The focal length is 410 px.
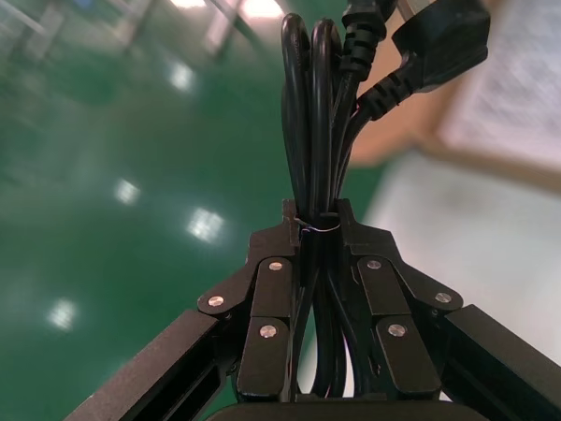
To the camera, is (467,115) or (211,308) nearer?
(211,308)

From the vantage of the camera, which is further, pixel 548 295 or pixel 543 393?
pixel 548 295

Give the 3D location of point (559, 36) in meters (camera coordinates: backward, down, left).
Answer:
(-0.408, -0.180, -0.288)

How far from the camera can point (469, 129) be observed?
42.4 cm

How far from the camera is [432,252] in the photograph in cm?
40.3

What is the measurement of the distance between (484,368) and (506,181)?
0.352 m

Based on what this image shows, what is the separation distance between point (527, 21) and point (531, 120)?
11.9 centimetres

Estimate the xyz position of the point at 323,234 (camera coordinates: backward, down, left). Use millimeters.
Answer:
(-148, 9, -16)

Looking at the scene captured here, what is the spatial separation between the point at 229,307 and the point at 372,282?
3.9cm

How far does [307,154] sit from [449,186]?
1.044 ft

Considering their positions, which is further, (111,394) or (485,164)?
(485,164)

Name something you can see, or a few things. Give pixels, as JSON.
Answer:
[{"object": "power cord", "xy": [314, 102]}]

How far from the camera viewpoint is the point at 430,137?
0.414 m

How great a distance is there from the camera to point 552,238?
0.354 metres

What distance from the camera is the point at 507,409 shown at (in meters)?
0.087

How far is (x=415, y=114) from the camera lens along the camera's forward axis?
413mm

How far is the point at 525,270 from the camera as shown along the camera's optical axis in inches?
13.91

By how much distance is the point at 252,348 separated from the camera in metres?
0.090
